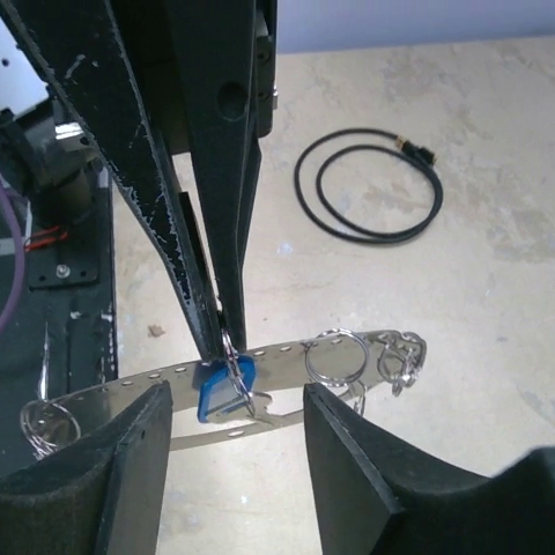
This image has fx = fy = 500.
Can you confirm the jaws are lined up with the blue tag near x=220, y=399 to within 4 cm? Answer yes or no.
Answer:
yes
